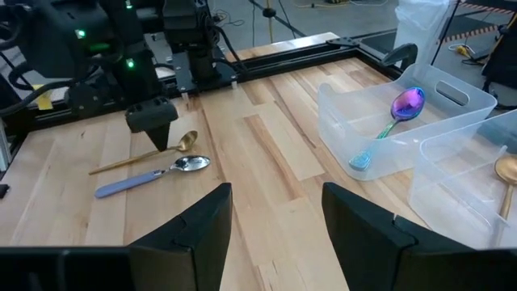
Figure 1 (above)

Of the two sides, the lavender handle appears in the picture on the left.
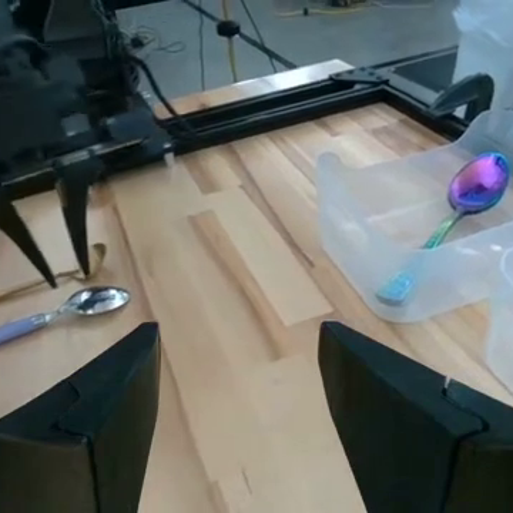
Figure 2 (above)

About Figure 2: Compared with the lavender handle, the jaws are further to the right in the image.
